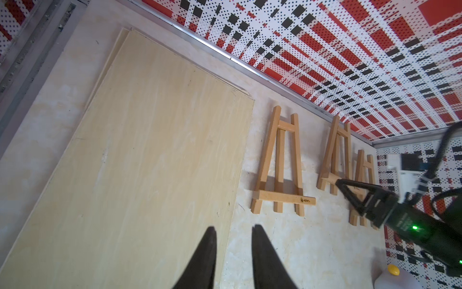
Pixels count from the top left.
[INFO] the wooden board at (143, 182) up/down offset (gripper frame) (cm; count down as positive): 10.2
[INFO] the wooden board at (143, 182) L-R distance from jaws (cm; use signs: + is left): 16.1
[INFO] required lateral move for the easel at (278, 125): right
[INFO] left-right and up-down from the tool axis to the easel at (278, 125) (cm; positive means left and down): -12.5, 7.7
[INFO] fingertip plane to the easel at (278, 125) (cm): 36.2
